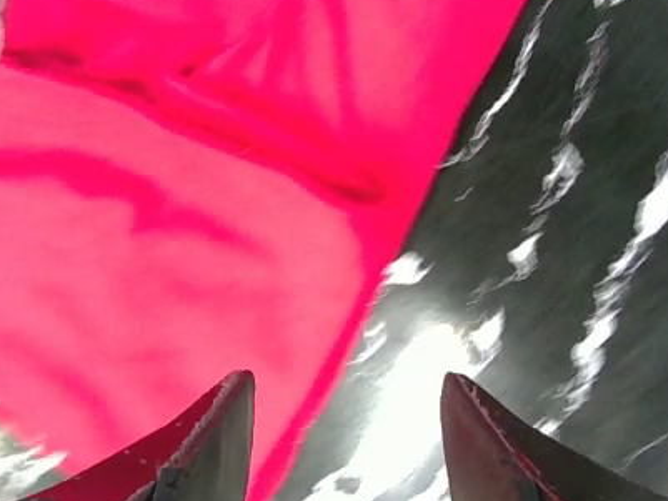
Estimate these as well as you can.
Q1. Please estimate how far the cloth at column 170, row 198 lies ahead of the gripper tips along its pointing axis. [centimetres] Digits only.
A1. 11.4

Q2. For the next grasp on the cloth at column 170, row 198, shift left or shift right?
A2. left

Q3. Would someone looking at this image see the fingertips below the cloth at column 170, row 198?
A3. yes

